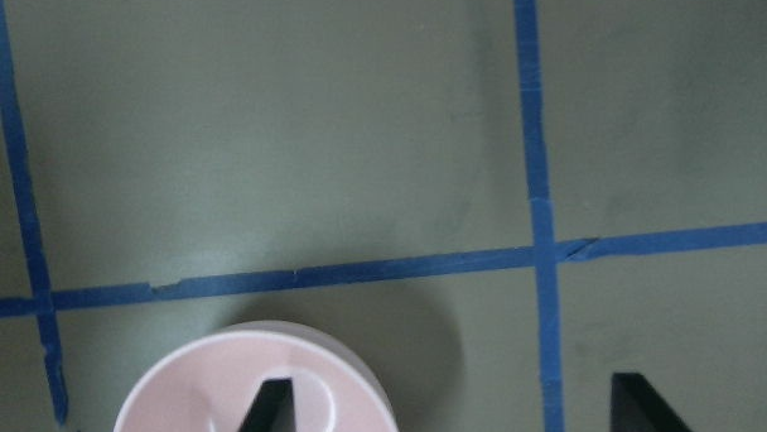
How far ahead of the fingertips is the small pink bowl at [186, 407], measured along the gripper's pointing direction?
I'd say 10.0 cm.
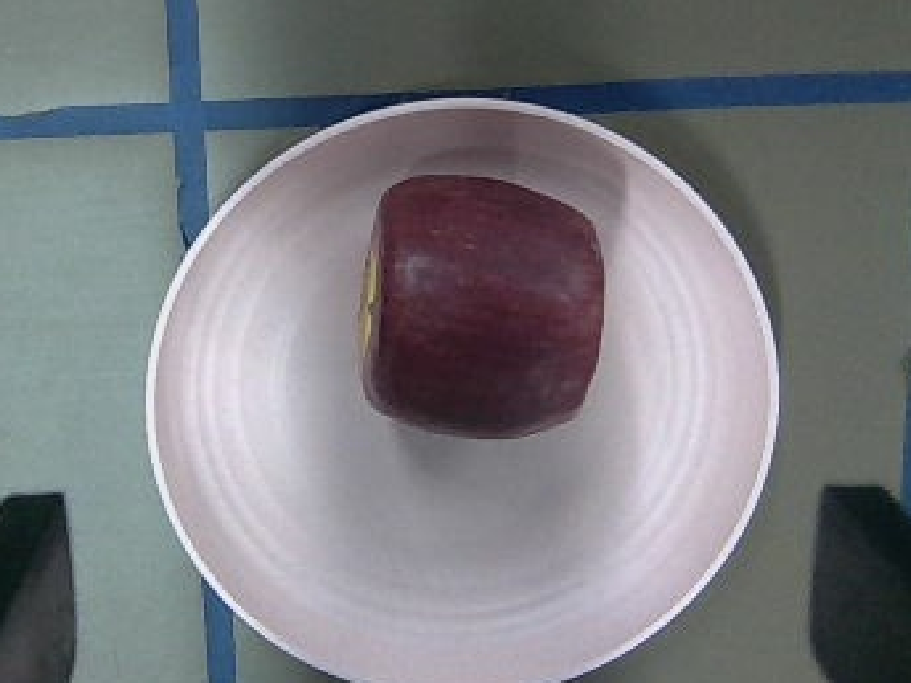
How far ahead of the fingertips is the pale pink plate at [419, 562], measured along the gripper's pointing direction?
I'd say 24.0 cm.
